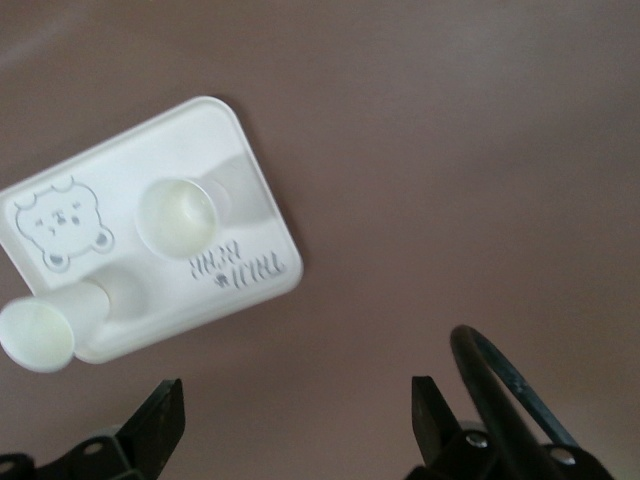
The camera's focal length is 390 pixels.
Input: Depth reading at the spot at [334, 318]?
(a) 89.4 centimeters
(b) 177.1 centimeters
(c) 45.2 centimeters
Output: (c) 45.2 centimeters
Input: If you stretched a string from the spot at [356, 71] straight to the spot at [169, 109], how long would it be?
(a) 19.5 centimeters
(b) 27.6 centimeters
(c) 39.1 centimeters
(d) 55.2 centimeters
Output: (a) 19.5 centimeters
Input: What is the depth value of the spot at [356, 71]?
(a) 108.7 centimeters
(b) 64.3 centimeters
(c) 38.0 centimeters
Output: (c) 38.0 centimeters
Input: Say the depth of the spot at [547, 37].
(a) 20.9 centimeters
(b) 110.1 centimeters
(c) 63.3 centimeters
(d) 36.3 centimeters
Output: (d) 36.3 centimeters
